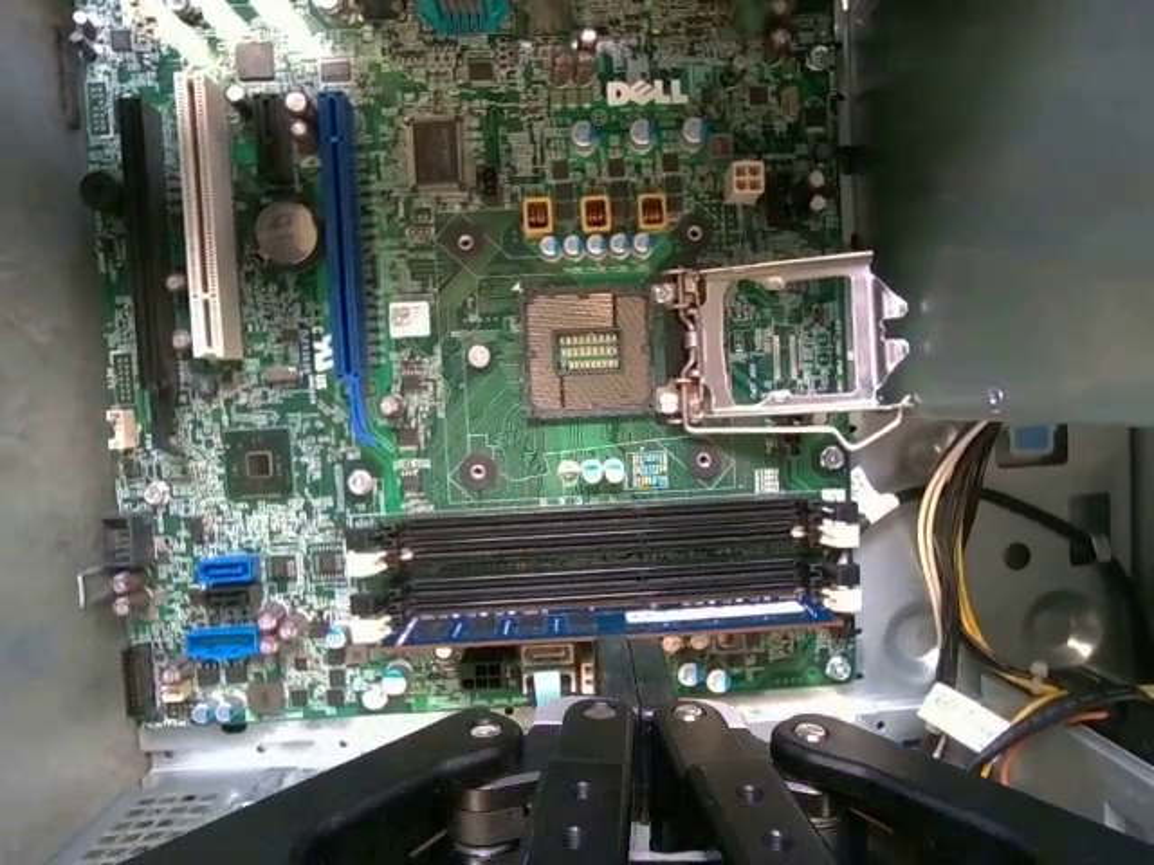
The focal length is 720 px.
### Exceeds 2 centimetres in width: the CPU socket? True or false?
true

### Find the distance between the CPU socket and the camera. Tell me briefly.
23.5 centimetres, roughly.

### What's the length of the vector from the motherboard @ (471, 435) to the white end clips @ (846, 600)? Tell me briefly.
Looks like 13.1 centimetres.

